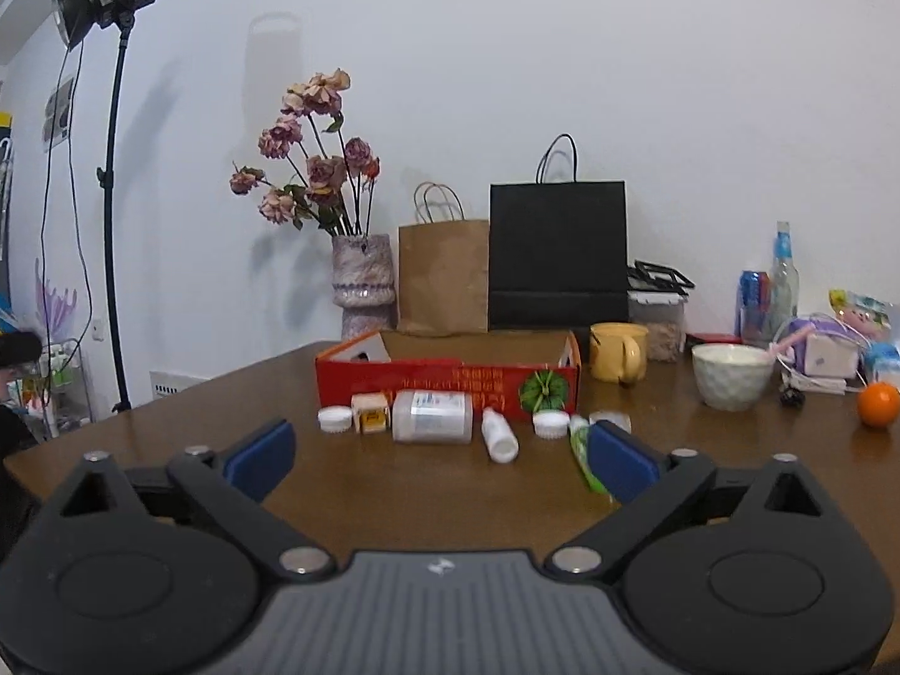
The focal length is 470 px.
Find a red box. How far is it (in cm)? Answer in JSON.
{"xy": [519, 375], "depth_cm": 52.6}
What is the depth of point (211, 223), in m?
1.207
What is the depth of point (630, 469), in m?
0.101
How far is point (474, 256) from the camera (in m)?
0.907
